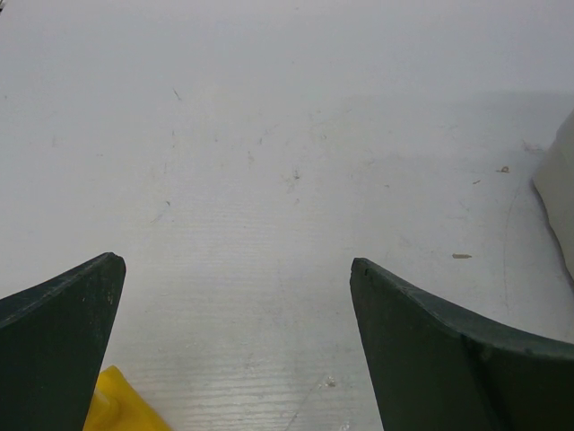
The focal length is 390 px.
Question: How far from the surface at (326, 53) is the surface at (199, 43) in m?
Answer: About 0.124 metres

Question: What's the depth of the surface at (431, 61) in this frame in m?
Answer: About 0.384 metres

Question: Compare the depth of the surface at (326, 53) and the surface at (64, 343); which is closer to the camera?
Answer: The surface at (64, 343)

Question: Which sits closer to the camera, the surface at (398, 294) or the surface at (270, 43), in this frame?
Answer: The surface at (398, 294)

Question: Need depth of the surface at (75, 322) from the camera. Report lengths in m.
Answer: About 0.104 metres

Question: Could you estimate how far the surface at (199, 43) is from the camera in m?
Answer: About 0.375 metres

